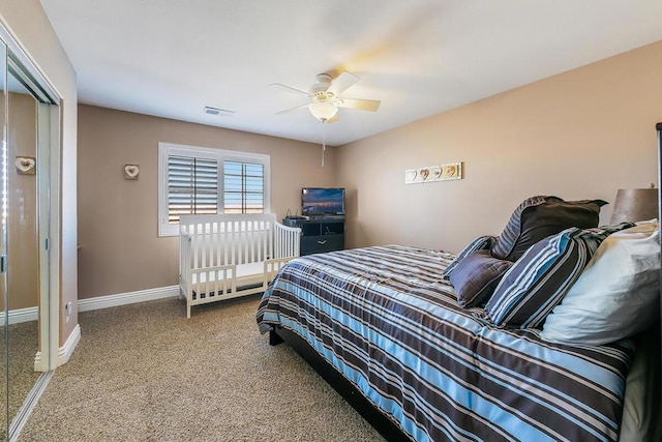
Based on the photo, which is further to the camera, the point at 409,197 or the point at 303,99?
the point at 409,197

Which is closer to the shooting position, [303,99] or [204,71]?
[204,71]

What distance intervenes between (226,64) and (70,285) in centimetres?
229

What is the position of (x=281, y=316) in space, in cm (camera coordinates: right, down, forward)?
(-40, 78, 228)

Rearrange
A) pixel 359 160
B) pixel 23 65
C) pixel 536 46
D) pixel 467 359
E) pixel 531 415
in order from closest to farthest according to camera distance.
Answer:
pixel 531 415, pixel 467 359, pixel 23 65, pixel 536 46, pixel 359 160

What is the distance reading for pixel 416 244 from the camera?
3.95 meters

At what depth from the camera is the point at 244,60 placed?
2322 millimetres

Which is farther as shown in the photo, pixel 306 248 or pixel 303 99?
pixel 306 248

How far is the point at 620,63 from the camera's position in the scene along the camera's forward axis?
7.29 feet

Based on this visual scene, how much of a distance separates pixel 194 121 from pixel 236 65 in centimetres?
180

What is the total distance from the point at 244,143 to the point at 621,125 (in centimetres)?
425

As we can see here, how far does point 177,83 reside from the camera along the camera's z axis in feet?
8.96

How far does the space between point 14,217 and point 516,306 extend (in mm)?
2823

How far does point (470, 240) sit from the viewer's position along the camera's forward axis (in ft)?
10.8

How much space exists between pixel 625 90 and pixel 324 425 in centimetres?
328

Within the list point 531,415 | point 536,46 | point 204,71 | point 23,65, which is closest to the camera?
point 531,415

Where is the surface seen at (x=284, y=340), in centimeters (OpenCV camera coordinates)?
(-39, 99, 233)

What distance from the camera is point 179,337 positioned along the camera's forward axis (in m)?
2.61

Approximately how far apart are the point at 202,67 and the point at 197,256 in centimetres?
200

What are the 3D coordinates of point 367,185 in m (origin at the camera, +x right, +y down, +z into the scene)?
(0.62, -0.60, 4.72)

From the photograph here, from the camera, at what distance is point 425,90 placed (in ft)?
9.50

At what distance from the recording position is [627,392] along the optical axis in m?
0.77

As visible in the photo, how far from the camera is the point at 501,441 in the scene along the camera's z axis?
3.06 ft
